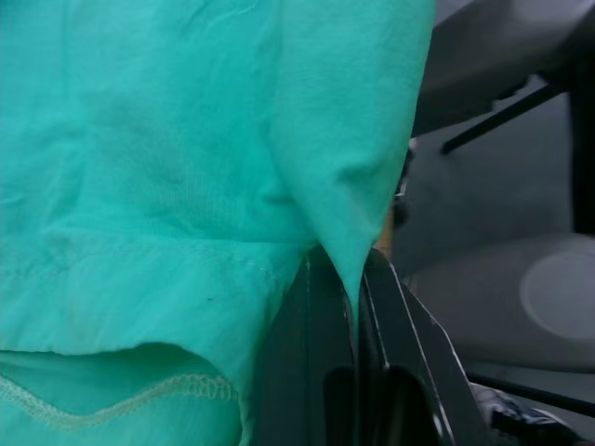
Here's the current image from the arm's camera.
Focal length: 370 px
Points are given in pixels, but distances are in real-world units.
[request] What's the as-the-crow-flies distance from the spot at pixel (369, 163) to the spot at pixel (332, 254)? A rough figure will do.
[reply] 2 cm
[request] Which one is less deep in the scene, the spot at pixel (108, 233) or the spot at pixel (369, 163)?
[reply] the spot at pixel (369, 163)
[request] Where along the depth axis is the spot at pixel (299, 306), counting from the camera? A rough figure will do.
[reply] 7 cm
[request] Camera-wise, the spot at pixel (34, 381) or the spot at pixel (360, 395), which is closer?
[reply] the spot at pixel (360, 395)
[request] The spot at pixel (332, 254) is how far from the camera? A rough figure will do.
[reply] 7 cm
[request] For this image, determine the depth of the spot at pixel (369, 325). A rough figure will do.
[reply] 7 cm
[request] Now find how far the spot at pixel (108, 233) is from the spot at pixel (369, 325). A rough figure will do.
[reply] 7 cm
